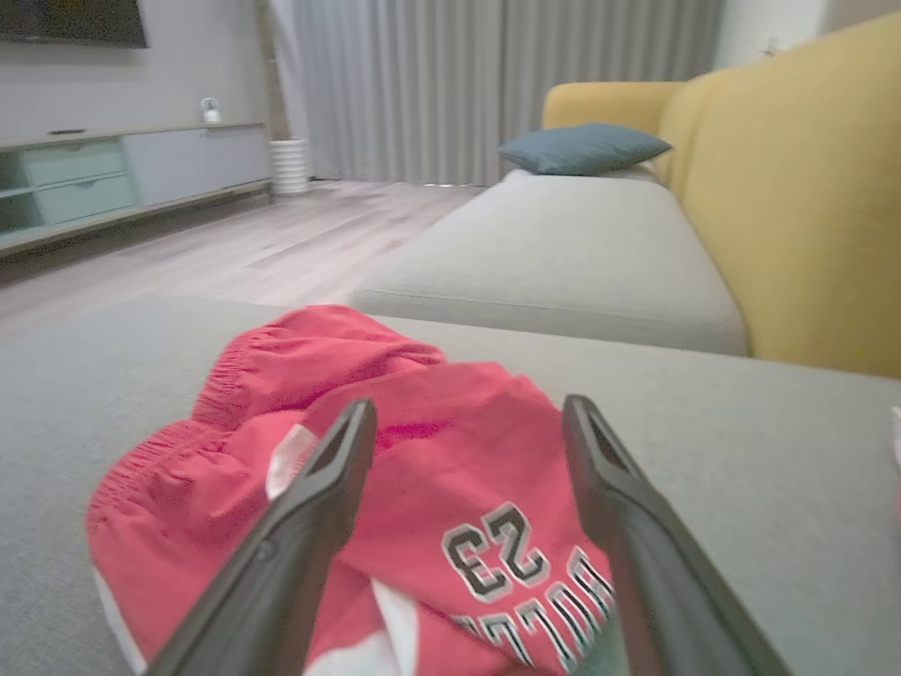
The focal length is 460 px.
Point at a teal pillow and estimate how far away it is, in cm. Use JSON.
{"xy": [589, 148], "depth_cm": 153.2}
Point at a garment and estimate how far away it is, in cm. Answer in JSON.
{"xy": [468, 590], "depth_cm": 16.7}
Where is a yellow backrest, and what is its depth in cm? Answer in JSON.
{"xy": [869, 193], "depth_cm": 41.3}
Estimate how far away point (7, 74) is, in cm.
183.9
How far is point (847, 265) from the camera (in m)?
0.444
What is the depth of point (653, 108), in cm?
237.0
